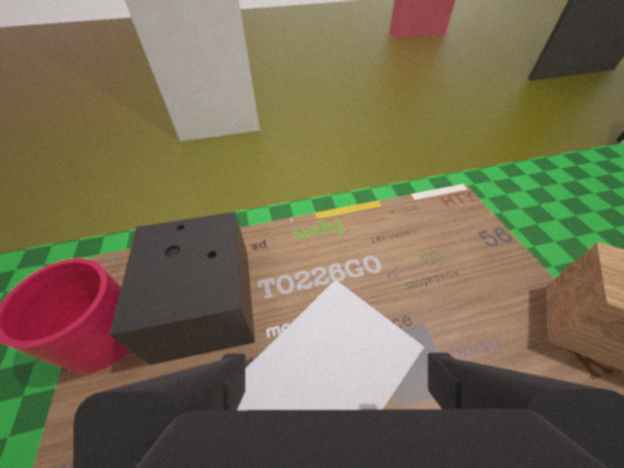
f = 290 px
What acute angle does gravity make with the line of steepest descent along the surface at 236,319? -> 0 deg.
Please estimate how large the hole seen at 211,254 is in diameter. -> 0.7 cm.
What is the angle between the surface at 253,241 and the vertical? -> 90 deg.
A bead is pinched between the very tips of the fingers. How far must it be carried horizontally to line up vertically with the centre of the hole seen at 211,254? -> 11.8 cm.
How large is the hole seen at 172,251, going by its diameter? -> 1.1 cm.
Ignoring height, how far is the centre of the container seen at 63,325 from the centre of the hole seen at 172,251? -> 7.3 cm.
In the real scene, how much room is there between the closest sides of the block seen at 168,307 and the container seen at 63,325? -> 0.8 cm.
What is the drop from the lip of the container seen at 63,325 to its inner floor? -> 5.3 cm.
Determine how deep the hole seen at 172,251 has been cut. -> 0.4 cm.
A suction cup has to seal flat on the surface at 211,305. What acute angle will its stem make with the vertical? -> 0 deg.
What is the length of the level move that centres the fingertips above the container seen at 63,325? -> 18.2 cm.
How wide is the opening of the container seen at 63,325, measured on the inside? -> 5.5 cm.
